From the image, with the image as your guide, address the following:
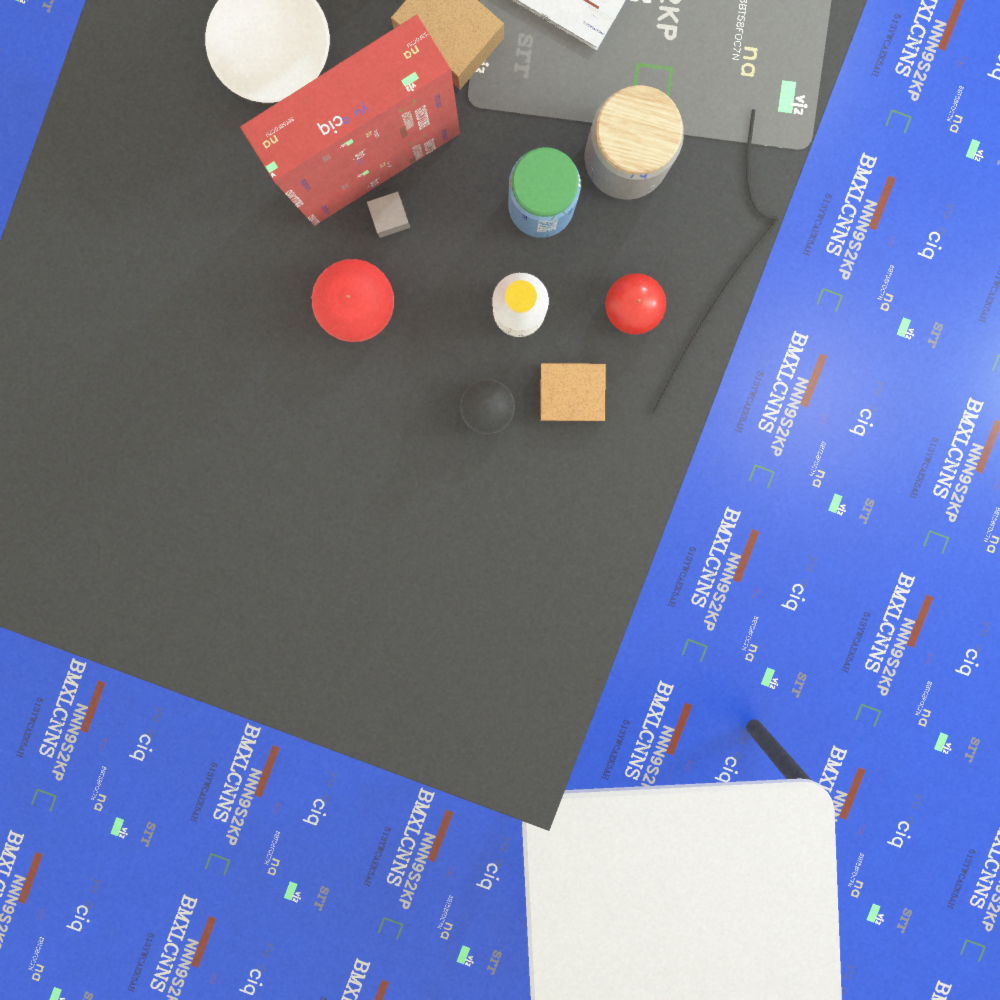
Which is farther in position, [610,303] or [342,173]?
[610,303]

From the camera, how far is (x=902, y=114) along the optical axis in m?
2.361

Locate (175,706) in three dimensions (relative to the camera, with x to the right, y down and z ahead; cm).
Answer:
(-56.3, 35.8, 241.3)

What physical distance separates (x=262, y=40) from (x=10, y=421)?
48.0cm

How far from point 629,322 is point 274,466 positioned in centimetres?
40.2

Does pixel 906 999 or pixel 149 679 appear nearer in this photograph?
pixel 149 679

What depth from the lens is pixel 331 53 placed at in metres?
1.453

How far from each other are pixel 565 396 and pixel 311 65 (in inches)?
17.02

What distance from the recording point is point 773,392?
238.4 cm

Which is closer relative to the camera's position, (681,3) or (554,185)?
(554,185)

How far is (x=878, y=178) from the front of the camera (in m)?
2.366

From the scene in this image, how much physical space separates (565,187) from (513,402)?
0.760ft

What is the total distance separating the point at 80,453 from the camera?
1474mm

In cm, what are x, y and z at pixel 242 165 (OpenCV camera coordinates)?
(-27.0, -35.1, 145.9)

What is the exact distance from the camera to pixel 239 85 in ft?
4.720

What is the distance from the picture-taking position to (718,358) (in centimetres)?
146.8

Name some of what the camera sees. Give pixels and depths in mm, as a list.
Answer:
- bottle [520, 304]: 1307 mm
- block [388, 214]: 1428 mm

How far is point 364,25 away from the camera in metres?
1.452
